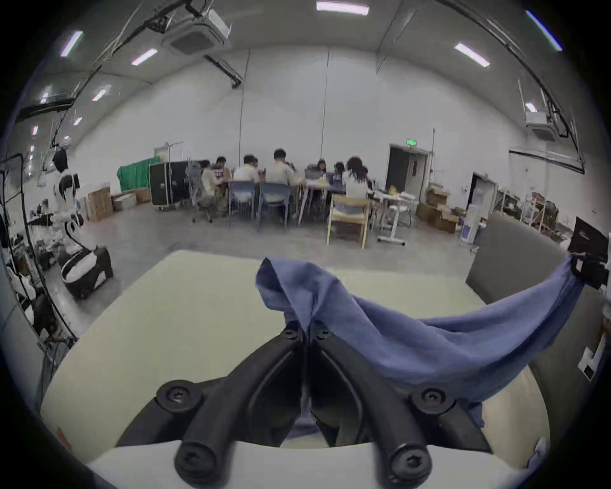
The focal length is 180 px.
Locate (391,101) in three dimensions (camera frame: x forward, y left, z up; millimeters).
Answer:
(4032, -2643, 4451)

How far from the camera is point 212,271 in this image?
891 millimetres

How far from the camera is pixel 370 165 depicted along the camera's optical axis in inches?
195.82

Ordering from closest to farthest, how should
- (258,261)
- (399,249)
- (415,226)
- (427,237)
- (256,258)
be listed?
(258,261)
(256,258)
(399,249)
(427,237)
(415,226)

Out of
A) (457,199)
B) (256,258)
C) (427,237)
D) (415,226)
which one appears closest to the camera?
(256,258)

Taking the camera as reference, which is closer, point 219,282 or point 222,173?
point 219,282

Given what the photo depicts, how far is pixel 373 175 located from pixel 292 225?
3.48 m

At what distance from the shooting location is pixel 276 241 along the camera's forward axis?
254.4 cm

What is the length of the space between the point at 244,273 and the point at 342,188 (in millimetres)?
2027

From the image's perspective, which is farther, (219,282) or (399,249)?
(399,249)

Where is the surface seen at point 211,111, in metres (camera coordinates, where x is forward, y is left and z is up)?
(4.478, 3.194, 4.544)

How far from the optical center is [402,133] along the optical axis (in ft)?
14.53

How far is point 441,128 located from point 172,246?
25.654ft

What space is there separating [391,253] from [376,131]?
4214 mm

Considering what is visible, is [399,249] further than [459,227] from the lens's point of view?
No

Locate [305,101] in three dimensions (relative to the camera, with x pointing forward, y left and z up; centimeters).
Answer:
(431.4, -0.4, 431.2)

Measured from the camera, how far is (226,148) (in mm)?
5040

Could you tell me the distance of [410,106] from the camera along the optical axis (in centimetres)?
400.1

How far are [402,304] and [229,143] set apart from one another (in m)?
6.27

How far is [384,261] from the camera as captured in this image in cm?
219.8

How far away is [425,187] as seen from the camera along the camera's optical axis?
504.5cm

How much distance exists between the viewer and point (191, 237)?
2479mm

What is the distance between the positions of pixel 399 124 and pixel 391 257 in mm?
4720
